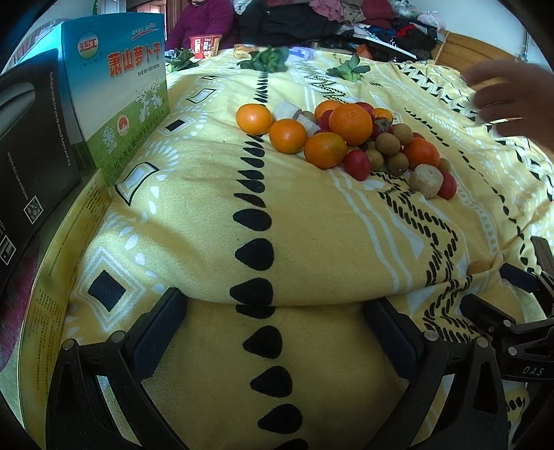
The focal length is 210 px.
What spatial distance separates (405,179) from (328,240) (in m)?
0.142

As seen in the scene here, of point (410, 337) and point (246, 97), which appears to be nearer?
point (410, 337)

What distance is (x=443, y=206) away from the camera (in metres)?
0.160

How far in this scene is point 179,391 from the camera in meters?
0.062

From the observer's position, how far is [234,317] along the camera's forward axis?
0.084 meters

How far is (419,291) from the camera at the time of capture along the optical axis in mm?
92

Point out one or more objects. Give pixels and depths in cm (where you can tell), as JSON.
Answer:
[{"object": "red cup", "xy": [205, 45]}, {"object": "box", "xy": [118, 93], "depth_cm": 11.6}, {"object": "yellow cloth", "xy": [312, 235], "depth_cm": 10.4}]

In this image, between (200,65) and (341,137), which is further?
(200,65)

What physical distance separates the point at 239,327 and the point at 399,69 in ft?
3.610

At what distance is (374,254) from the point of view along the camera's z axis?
0.102 meters

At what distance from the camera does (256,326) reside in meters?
0.082

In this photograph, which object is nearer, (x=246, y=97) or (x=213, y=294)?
(x=213, y=294)

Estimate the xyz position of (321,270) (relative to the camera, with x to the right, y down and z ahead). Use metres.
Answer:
(0.019, 0.017, 0.088)

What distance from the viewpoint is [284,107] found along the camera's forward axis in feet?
0.668

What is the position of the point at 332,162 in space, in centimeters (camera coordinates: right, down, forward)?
(4.6, -5.6, 16.5)

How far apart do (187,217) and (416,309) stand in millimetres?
133

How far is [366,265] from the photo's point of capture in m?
0.094

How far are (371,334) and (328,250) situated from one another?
46 mm
